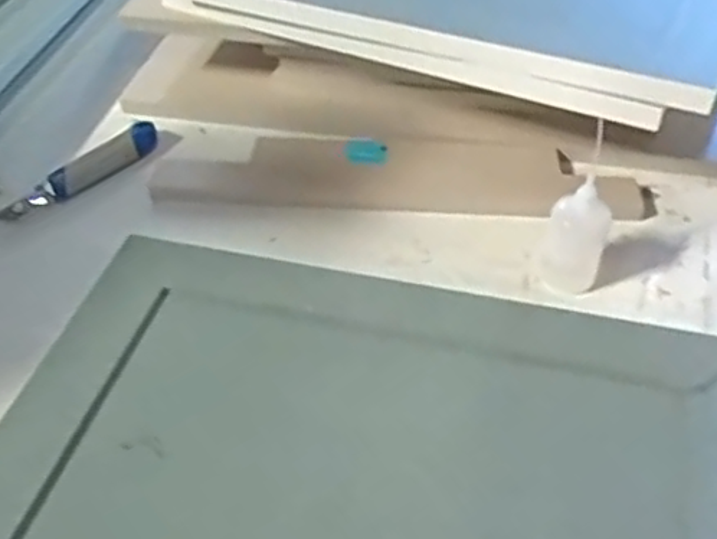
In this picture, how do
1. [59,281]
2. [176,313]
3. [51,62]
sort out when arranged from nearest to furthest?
[176,313] < [59,281] < [51,62]

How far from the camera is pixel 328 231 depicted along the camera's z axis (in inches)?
32.01

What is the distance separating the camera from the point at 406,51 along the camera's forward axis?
0.777m

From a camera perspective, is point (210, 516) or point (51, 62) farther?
point (51, 62)

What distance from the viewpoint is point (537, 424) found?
0.618 meters

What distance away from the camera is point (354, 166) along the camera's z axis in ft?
2.869

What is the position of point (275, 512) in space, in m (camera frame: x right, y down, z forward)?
(-0.056, 0.165, 0.560)

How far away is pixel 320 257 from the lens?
2.539 feet

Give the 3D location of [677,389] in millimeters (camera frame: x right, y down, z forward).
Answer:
(244, 92, 649)

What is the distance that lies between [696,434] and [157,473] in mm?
389

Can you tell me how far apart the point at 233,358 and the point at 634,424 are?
305 mm

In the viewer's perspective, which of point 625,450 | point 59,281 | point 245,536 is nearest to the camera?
point 245,536

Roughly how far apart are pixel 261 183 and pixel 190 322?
22.6 cm

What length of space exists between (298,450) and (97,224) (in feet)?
1.224

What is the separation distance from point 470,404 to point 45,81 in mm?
637

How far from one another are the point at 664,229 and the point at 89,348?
1.828 feet

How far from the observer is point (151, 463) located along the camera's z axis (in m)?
0.579

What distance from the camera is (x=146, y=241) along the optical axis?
0.758m

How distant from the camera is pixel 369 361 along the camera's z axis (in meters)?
0.658

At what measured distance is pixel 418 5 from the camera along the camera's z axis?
1101 millimetres

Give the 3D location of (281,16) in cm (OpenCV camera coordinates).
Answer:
(-7.8, -25.4, 85.2)

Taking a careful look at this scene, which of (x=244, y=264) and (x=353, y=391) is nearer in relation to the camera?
(x=353, y=391)
